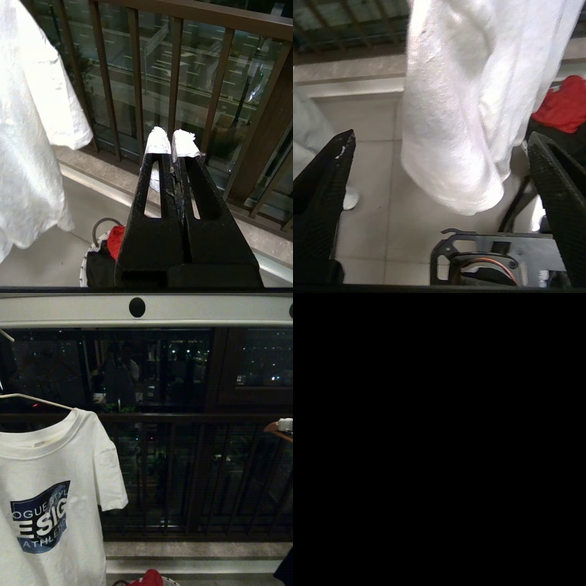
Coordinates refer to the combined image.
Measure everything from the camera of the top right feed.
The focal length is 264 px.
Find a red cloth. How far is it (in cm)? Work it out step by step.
Pixel: (564, 105)
Endpoints: (552, 127), (584, 80)
Size in the image = √((584 - 552)² + (127 - 80)²) = 57 px
Physical size ≈ 18.4 cm
Distance from the camera = focal length × physical size / size in the image = 264 × 18.4 / 57 = 85.2 cm
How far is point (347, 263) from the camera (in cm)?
124.9
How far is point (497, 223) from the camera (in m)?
1.110
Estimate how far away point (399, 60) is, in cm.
118.0
